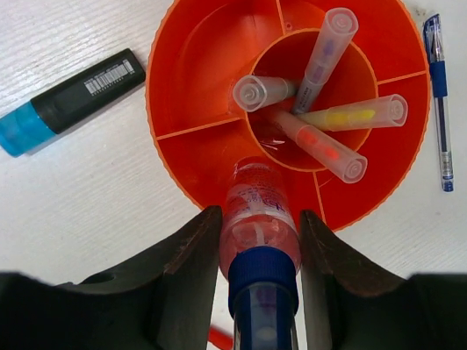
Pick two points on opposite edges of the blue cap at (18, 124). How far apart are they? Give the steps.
Physical span ≈ 2.6 cm
Endpoints: (11, 112), (32, 148)
Span in the image = sqrt((32 - 11)^2 + (148 - 112)^2) = 42 px
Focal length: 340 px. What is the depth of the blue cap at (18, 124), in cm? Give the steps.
Distance = focal length * physical span / span in the image = 340 * 2.6 / 42 = 21.0 cm
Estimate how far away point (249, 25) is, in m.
0.230
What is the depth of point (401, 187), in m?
0.297
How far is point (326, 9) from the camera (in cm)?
22.7
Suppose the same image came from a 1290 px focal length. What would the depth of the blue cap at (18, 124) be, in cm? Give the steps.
Distance = focal length * physical span / span in the image = 1290 * 2.6 / 42 = 79.9 cm
